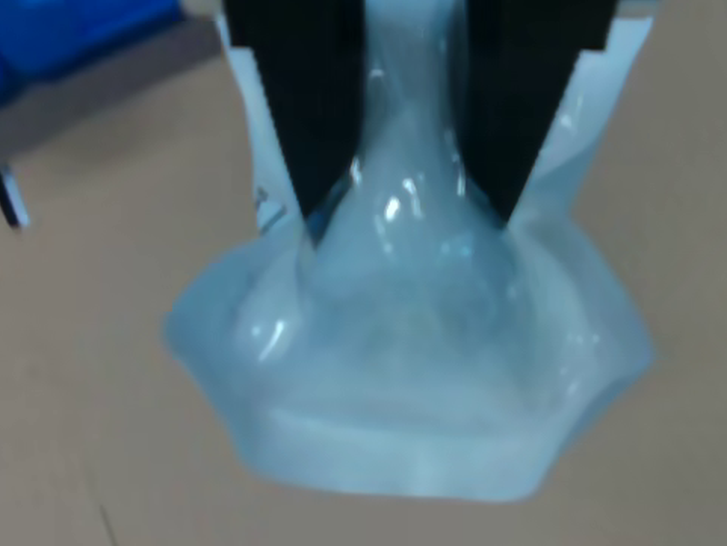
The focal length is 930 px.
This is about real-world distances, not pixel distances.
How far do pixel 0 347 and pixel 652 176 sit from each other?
22.8 centimetres

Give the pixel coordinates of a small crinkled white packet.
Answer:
(411, 365)

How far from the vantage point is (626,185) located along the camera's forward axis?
32.2 cm

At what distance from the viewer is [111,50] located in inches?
14.12

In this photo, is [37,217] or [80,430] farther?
[37,217]

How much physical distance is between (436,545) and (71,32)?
8.63 inches

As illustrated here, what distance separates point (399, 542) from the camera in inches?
11.01

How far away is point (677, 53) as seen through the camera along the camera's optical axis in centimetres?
34.1

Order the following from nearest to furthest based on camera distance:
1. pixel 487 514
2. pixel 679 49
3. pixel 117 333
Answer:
pixel 487 514, pixel 117 333, pixel 679 49

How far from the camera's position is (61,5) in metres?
0.33

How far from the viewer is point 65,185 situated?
33.6cm

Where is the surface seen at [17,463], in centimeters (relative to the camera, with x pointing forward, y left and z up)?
(29.7, 10.9, -6.0)

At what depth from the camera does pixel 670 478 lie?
0.28 meters

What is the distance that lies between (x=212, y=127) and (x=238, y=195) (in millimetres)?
30

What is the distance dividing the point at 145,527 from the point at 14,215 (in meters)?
0.12

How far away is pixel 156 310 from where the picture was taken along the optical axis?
1.033 feet

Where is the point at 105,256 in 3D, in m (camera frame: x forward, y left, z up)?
(0.324, 0.089, 0.006)

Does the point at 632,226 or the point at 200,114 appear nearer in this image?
the point at 632,226
